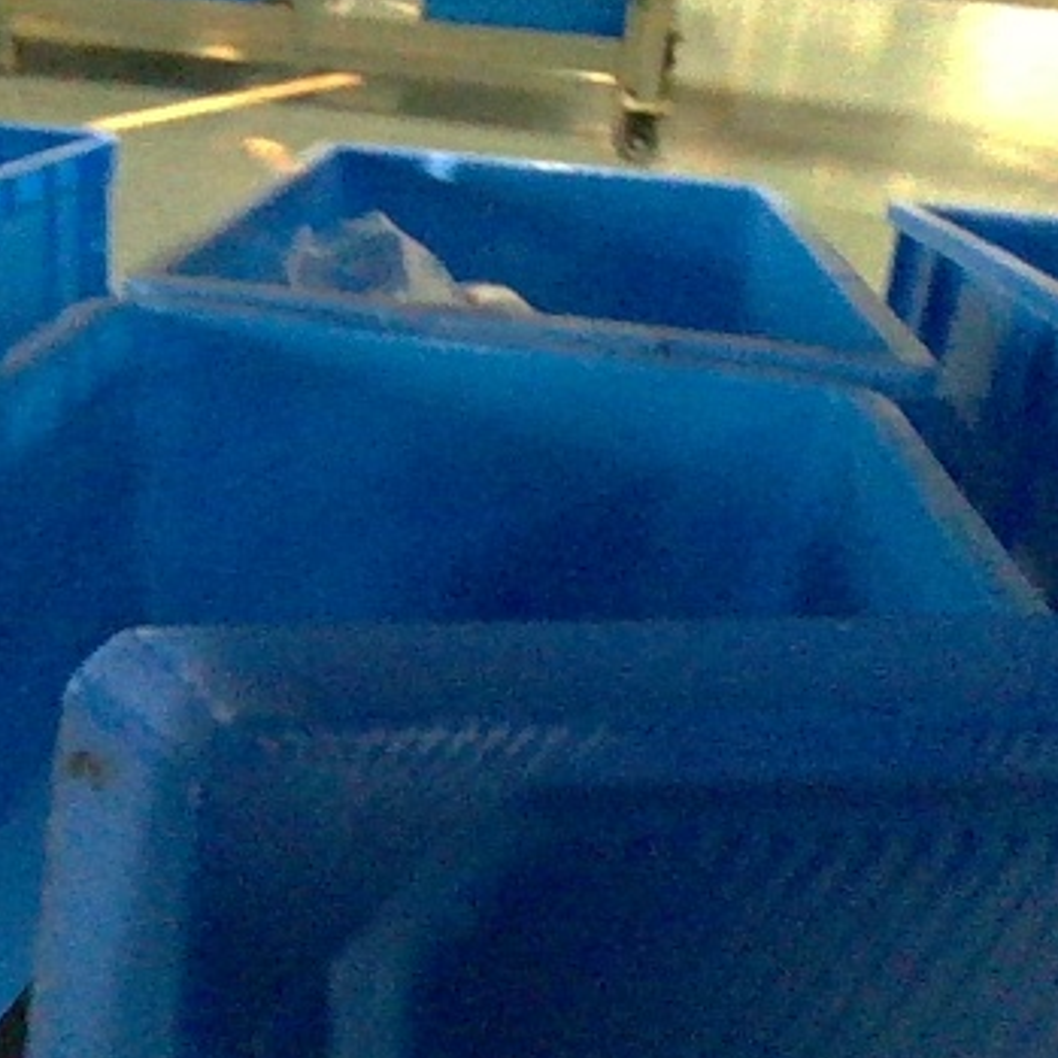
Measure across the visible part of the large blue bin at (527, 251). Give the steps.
Real span ~ 34.5 cm
Edges: (239, 214), (873, 296)
Apparent span = sqrt((873 - 239)**2 + (296 - 214)**2) = 639 px
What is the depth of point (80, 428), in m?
0.465
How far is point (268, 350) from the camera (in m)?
0.506
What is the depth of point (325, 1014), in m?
0.133
